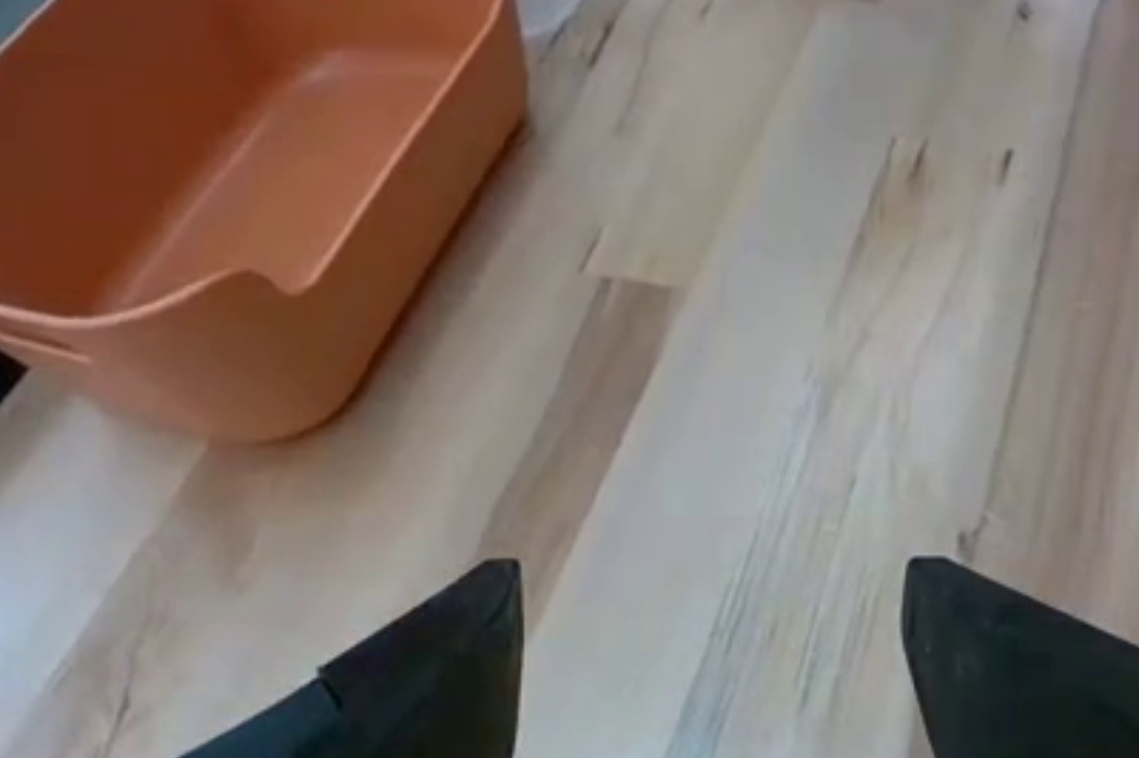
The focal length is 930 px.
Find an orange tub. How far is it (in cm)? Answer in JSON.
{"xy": [166, 206], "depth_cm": 35.0}
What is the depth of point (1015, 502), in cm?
23.1
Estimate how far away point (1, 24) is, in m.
2.244
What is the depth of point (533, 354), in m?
0.287
